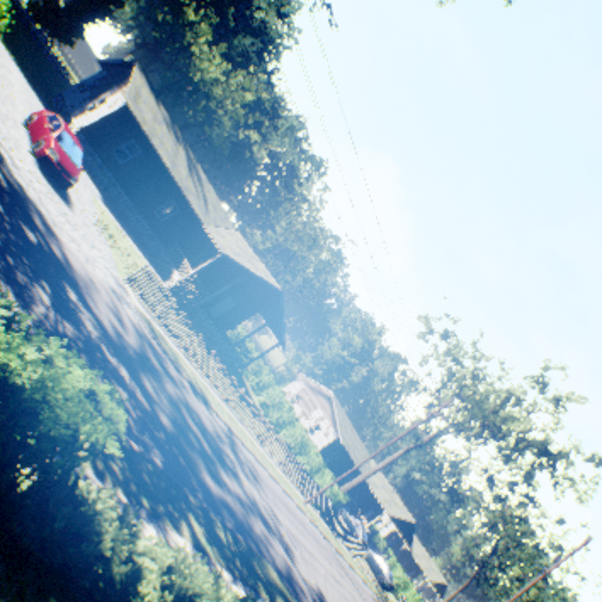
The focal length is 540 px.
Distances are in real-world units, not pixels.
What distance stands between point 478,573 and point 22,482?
76.2m

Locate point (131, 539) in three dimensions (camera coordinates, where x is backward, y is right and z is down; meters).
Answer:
(-8.16, -2.44, 3.50)

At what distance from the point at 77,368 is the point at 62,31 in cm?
7328

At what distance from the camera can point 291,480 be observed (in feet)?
120

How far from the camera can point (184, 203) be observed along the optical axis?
40.5 m

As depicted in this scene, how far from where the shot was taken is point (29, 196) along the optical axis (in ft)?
59.4

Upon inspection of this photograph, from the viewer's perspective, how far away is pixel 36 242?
51.9 feet

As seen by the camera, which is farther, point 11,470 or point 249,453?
point 249,453

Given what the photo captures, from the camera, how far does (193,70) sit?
226 ft

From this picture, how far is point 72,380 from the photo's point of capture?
7.32 meters

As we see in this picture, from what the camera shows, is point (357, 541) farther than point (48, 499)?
Yes

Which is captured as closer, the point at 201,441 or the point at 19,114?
the point at 201,441

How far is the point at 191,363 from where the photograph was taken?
27532 mm

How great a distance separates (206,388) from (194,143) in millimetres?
56741

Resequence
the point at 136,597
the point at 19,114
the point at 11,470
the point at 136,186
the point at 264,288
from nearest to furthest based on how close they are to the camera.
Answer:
the point at 11,470 → the point at 136,597 → the point at 19,114 → the point at 136,186 → the point at 264,288

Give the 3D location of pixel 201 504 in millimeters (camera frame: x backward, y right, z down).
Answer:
(-14804, -2606, 5456)

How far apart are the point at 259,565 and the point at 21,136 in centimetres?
1884

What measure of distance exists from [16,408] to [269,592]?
12.2 m

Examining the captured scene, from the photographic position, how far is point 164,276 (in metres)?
40.6

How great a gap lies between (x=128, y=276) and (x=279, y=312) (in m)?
17.8

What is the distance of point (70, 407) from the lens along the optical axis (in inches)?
254

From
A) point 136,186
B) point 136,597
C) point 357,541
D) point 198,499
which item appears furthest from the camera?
point 357,541

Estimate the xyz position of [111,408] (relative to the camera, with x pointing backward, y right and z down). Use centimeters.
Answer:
(-734, -245, 142)
